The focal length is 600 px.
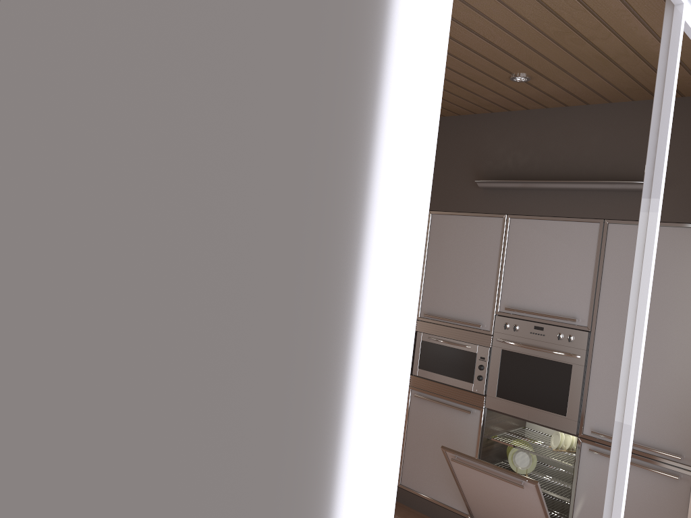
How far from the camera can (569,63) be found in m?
2.78

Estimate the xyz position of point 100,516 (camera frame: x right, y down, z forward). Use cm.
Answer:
(-21, 22, 51)

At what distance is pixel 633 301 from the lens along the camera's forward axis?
164cm

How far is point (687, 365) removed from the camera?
9.89 feet

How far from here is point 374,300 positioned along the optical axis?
0.74 m

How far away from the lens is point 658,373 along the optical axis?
3.10m

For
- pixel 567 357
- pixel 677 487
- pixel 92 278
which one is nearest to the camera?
pixel 92 278

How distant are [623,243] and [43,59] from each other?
331cm

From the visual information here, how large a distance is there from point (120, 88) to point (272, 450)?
1.30 ft

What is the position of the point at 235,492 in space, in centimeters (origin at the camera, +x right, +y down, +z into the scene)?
(-11, 24, 61)

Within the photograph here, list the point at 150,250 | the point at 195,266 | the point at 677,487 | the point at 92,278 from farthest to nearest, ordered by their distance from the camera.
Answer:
the point at 677,487, the point at 195,266, the point at 150,250, the point at 92,278

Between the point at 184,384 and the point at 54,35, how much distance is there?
313 mm

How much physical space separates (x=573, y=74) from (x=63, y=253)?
2.95 meters

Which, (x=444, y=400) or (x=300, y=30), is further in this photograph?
(x=444, y=400)

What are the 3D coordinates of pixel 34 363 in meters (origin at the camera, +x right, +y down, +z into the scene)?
(-0.24, 0.08, 0.46)

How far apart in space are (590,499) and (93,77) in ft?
11.6

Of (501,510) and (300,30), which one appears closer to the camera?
(300,30)

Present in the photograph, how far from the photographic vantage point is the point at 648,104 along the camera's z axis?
3.21 meters

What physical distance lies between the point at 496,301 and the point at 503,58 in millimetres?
1553

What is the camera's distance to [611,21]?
89.7 inches

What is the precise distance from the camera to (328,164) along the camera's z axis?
67 centimetres

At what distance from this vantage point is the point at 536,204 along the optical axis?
11.9 feet

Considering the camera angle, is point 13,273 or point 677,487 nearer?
point 13,273
